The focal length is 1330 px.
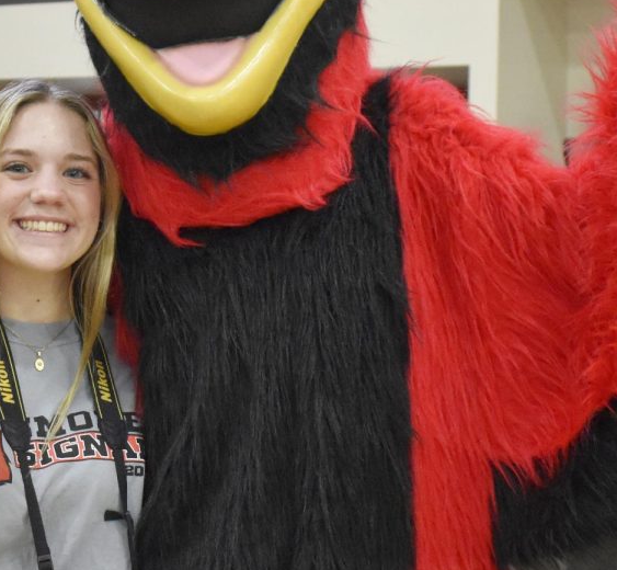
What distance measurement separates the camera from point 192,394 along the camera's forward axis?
145cm

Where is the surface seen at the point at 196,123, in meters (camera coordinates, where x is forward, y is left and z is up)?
(1.41, 0.12, 0.17)

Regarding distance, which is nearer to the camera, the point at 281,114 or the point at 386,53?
the point at 281,114

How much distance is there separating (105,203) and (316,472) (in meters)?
0.38

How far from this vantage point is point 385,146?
1.53 meters

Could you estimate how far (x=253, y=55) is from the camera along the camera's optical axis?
142 centimetres

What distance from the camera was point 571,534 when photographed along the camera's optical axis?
4.82 ft

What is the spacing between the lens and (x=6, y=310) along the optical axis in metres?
1.49

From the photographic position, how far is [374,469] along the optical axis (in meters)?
1.43

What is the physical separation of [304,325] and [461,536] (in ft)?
0.95

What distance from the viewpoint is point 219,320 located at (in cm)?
147

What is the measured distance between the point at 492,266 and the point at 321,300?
0.63 ft

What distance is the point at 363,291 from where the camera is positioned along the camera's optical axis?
147 cm

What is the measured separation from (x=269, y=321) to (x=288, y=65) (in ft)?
0.93

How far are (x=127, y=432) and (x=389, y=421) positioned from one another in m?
0.28

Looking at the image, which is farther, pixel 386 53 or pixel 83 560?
pixel 386 53

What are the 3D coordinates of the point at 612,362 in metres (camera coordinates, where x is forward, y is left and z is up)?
(1.41, -0.32, -0.08)

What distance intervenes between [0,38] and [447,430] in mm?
8656

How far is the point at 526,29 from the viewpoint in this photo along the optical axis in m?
8.01

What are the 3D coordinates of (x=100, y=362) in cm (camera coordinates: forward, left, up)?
(148, 23, -8)
